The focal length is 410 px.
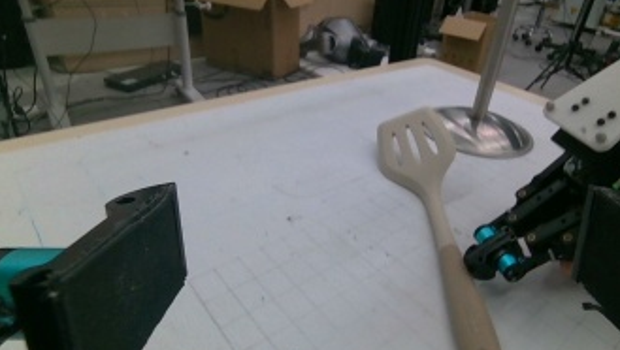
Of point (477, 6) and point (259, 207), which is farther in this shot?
point (477, 6)

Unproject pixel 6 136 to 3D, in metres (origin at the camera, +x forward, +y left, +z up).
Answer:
(1.492, 1.053, 0.134)

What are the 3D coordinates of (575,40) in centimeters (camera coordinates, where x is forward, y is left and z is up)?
(277.8, -189.1, 96.0)

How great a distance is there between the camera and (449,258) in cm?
30.7

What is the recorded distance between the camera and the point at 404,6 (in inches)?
73.45

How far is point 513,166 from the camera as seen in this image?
453 mm

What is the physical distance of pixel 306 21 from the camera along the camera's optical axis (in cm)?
287.2

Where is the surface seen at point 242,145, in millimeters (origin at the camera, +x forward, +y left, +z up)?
(461, 74, 32)

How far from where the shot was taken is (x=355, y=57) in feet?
8.20

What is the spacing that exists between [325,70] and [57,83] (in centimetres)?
144.0

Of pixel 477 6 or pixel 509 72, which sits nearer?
pixel 509 72

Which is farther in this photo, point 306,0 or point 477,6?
point 477,6

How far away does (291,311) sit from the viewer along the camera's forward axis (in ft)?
0.89

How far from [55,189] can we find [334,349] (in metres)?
0.29

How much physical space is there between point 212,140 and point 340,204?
17.8cm

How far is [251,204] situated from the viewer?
0.37 metres

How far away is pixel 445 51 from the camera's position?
2.71 metres

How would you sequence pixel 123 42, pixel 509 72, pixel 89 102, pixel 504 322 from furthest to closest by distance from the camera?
pixel 509 72 → pixel 89 102 → pixel 123 42 → pixel 504 322

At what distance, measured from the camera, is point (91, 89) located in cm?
219.9

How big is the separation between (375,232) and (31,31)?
183.6 cm

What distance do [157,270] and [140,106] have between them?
2157 millimetres

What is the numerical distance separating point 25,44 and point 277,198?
2.40m

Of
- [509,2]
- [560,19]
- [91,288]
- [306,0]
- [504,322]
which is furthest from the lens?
[560,19]
